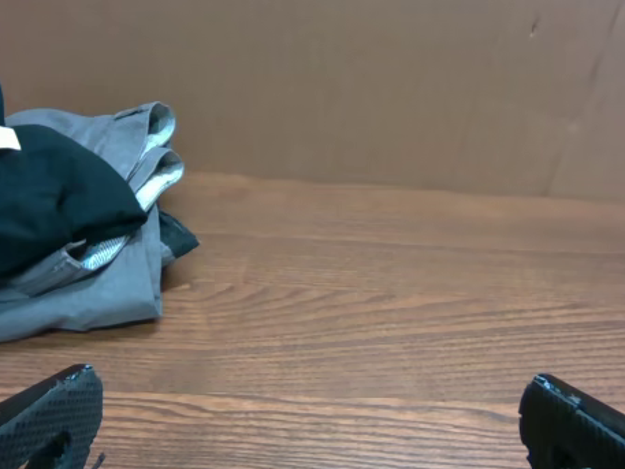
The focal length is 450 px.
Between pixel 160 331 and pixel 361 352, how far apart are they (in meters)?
0.15

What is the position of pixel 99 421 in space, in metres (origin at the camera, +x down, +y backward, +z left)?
(0.041, -0.097, 0.047)

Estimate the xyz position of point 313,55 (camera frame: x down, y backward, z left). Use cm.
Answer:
(-21.7, -53.6, -0.2)

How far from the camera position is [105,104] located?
561 millimetres

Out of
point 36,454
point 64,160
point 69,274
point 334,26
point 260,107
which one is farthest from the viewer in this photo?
point 260,107

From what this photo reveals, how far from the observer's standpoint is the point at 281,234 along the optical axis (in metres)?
0.48

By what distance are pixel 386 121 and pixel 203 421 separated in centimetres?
43.6

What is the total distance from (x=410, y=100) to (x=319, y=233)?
220 millimetres

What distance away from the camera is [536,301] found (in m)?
0.41

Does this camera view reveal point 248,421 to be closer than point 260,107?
Yes

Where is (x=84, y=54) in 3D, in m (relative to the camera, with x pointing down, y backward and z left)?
(-0.216, -0.528, 0.273)

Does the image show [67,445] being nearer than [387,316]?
Yes

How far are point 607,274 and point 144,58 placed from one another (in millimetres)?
581

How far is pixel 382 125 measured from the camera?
22.97 inches

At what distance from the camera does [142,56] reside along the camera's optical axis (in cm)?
53.1

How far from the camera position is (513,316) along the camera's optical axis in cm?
39.4

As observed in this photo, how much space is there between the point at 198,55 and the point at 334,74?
165mm

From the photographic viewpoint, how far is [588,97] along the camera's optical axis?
0.57 metres

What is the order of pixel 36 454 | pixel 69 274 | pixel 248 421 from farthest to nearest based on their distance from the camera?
pixel 69 274
pixel 248 421
pixel 36 454

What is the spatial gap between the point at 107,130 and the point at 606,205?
0.66 m

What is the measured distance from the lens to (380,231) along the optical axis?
1.670 ft

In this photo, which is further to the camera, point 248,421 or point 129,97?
point 129,97

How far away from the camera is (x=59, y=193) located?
0.32 meters
